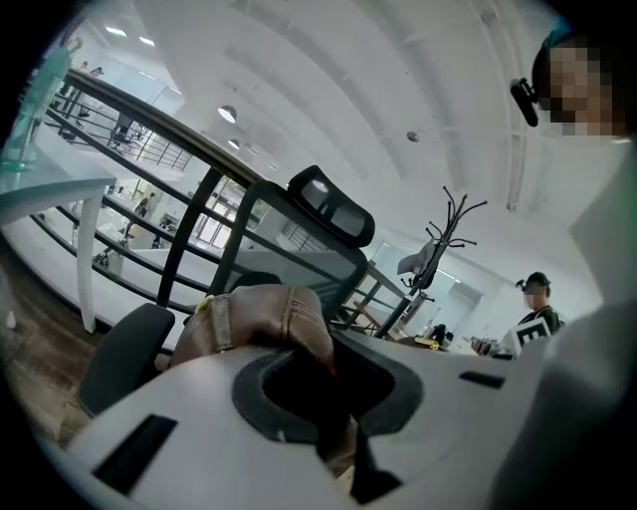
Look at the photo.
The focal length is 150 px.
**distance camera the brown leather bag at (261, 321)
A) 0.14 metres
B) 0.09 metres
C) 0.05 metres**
B

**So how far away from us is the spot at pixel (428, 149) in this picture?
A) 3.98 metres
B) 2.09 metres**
B

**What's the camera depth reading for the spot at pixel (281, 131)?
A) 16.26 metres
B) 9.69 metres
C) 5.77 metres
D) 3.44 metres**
D

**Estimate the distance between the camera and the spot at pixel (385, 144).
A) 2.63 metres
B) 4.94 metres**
A

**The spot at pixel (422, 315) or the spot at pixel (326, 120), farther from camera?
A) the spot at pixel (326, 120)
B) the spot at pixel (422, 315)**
B

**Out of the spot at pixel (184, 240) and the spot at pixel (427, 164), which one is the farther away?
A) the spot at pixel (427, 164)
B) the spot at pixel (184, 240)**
A

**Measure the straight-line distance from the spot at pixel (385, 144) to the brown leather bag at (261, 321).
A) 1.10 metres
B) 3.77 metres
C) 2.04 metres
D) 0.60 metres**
B

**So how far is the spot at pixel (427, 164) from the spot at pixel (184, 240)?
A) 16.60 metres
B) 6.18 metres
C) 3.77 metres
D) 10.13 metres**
C

